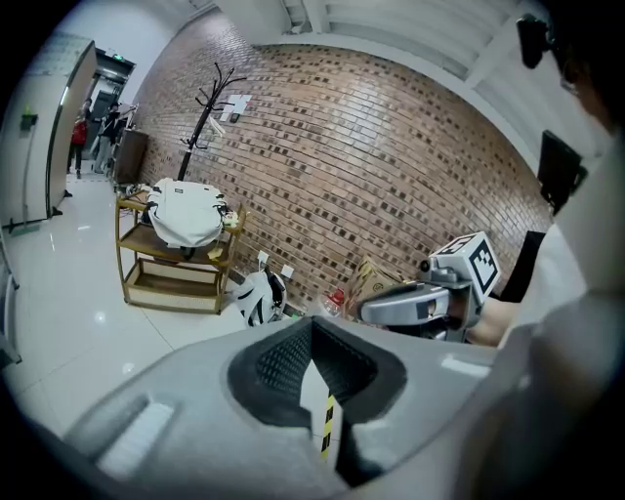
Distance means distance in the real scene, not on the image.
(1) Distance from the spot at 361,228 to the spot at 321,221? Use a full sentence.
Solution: The actual distance between the spot at 321,221 and the spot at 361,228 is close to 288 mm.
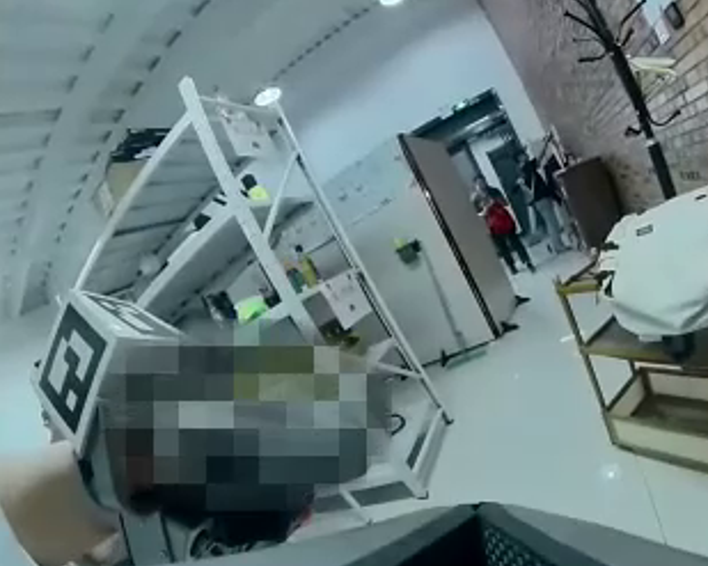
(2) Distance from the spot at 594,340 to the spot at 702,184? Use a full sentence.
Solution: The actual distance between the spot at 702,184 and the spot at 594,340 is close to 1109 mm.
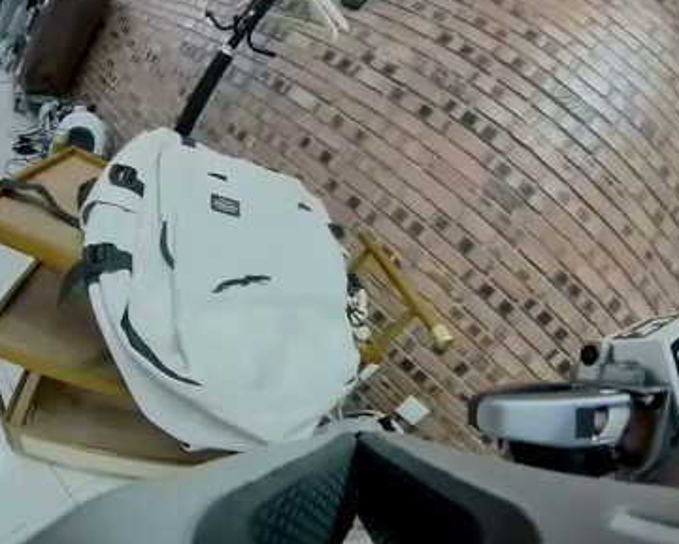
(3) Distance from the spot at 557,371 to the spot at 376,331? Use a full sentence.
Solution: The actual distance between the spot at 376,331 and the spot at 557,371 is close to 613 mm.
